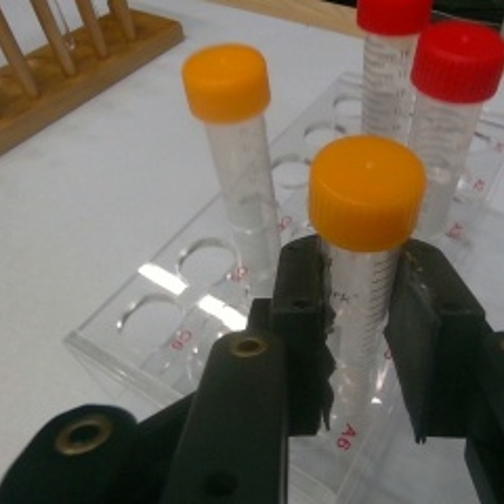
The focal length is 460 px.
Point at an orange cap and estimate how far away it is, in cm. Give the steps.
Location: (366, 171)
Edges: (309, 194), (423, 194)
Span in the image = 423 - 309 = 114 px
True span ≈ 1.6 cm
Depth = focal length * true span / span in the image = 460 * 1.6 / 114 = 6.5 cm
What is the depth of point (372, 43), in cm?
13.1
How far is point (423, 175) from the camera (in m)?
0.07
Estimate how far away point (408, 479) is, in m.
0.16
